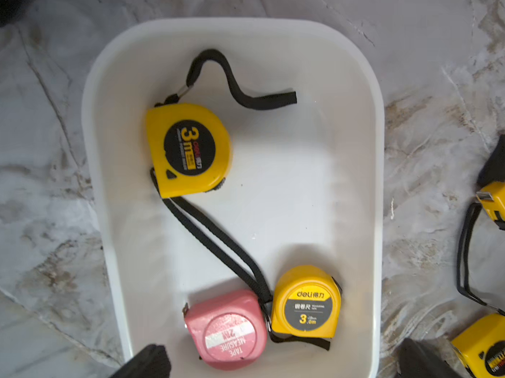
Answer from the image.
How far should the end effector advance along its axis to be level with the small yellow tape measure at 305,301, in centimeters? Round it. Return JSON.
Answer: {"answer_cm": 8}
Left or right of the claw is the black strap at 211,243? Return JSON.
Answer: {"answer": "left"}
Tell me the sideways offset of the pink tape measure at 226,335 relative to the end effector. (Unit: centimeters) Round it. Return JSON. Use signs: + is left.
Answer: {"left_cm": 5}
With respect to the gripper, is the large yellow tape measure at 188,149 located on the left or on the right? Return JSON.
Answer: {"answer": "left"}
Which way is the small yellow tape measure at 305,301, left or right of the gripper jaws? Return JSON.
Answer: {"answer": "right"}
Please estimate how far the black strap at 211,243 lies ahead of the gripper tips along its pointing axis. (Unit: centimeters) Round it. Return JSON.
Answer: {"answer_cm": 11}
